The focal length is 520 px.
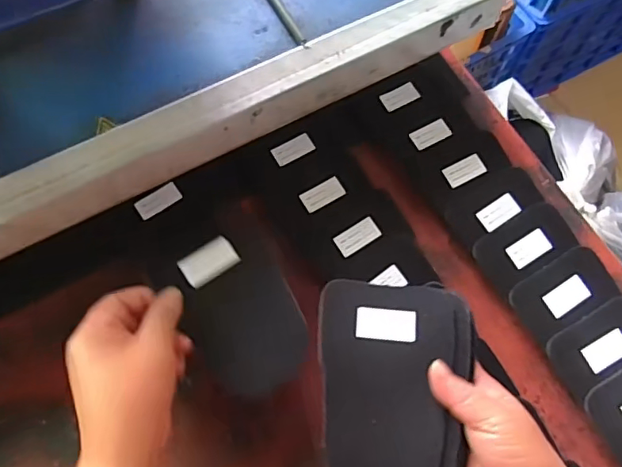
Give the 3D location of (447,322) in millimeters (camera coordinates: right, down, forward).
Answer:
(98, 62, 377)

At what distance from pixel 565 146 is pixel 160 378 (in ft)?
3.188

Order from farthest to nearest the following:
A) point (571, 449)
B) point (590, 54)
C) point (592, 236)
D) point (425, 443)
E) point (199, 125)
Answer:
point (590, 54) → point (592, 236) → point (571, 449) → point (199, 125) → point (425, 443)

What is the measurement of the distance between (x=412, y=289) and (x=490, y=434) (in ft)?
0.347

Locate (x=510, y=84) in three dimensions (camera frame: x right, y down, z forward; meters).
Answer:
(0.396, -0.296, 0.995)

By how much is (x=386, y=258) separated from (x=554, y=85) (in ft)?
4.119

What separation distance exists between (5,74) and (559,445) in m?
0.527

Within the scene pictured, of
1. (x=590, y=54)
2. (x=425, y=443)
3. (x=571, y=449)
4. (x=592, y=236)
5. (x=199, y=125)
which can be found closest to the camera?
(x=425, y=443)

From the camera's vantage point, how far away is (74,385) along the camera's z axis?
36.1 centimetres

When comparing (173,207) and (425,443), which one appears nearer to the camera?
(425,443)

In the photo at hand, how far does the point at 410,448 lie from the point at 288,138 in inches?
11.82

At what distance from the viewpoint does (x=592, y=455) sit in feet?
1.407

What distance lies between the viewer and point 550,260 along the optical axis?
45.4 cm

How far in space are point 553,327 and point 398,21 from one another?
11.43 inches

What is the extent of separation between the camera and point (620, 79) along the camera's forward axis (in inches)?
69.73

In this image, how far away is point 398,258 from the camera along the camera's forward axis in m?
0.470

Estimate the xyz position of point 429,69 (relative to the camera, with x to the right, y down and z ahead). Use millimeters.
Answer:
(128, -176, 540)

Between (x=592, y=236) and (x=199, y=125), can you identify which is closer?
(x=199, y=125)

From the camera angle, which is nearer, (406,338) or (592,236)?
(406,338)

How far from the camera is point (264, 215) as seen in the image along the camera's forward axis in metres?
0.487

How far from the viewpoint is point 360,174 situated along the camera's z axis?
0.497 metres

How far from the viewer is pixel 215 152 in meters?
0.430

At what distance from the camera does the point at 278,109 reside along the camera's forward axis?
16.34 inches
